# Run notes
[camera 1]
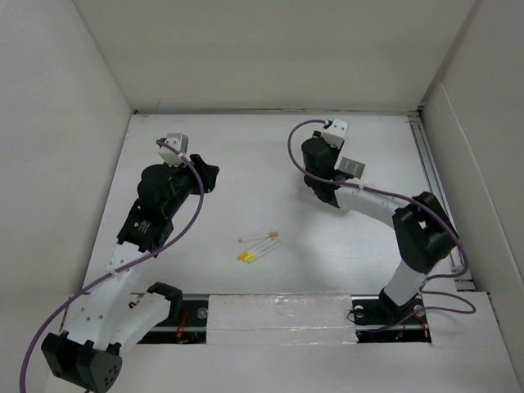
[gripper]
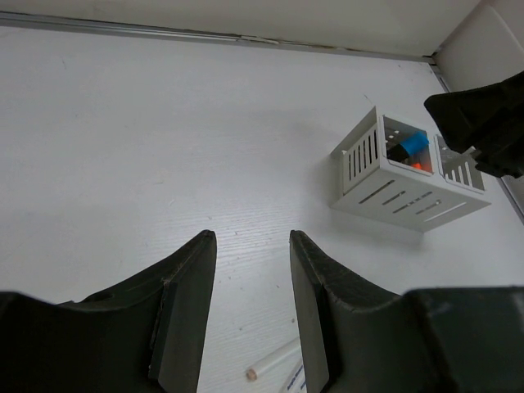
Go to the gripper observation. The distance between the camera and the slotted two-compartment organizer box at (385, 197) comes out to 0.463 meters.
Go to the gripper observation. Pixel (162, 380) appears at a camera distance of 0.076 meters.
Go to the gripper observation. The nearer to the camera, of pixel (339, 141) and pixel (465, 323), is pixel (465, 323).
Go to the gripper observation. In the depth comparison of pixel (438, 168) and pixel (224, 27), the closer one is pixel (438, 168).
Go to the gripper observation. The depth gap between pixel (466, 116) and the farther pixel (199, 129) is 0.192 meters.
